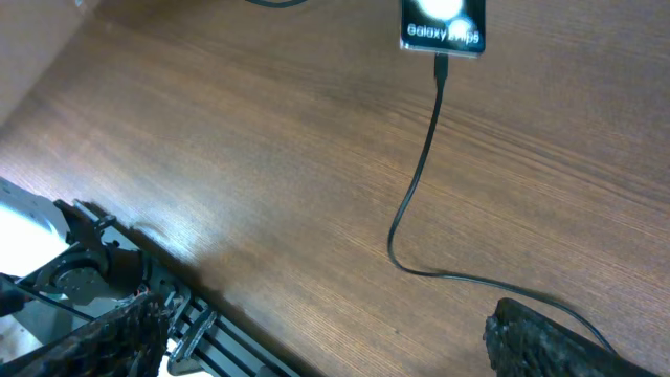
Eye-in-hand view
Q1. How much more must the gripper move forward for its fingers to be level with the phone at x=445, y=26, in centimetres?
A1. 22.1

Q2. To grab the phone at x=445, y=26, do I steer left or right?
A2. right

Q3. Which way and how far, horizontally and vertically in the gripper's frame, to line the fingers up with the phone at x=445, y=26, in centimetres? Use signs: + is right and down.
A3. (8.7, -7.6)

